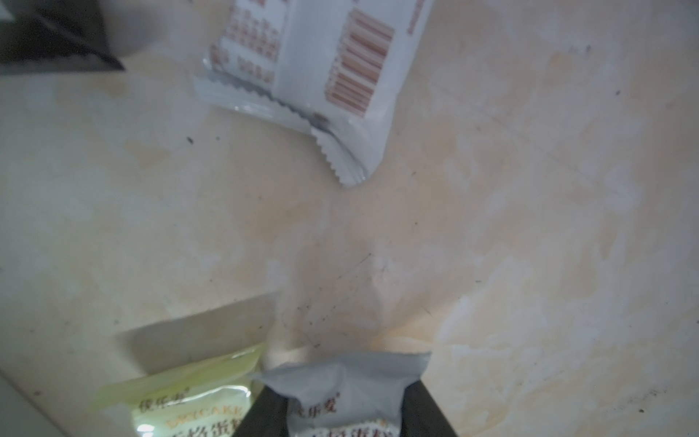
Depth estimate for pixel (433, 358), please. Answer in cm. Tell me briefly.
Roughly 12.0 centimeters.
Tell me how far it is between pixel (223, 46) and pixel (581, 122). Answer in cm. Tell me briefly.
About 12.6 centimeters, straight-line.
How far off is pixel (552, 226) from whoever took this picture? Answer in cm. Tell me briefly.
The camera is 10.8 centimeters from pixel (552, 226).
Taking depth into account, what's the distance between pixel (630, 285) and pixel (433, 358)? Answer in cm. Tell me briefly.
Just about 11.1 centimeters.
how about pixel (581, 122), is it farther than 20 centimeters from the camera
No.
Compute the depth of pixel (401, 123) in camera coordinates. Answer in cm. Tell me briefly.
Depth: 8.3 centimeters.
